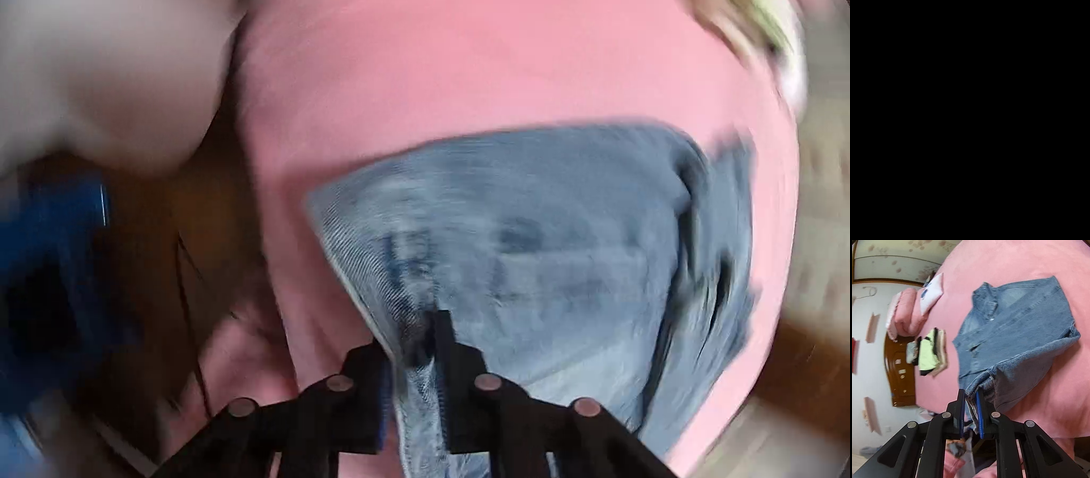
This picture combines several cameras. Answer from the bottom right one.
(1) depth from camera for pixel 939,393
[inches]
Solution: Around 41.0 in
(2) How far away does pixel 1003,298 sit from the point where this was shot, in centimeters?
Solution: Around 49.6 cm
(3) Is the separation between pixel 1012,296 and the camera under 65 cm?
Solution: Yes
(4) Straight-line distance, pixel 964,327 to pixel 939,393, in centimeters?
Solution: Around 68.2 cm
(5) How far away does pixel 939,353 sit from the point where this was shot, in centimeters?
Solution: Around 96.0 cm
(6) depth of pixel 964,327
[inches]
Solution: Around 28.6 in
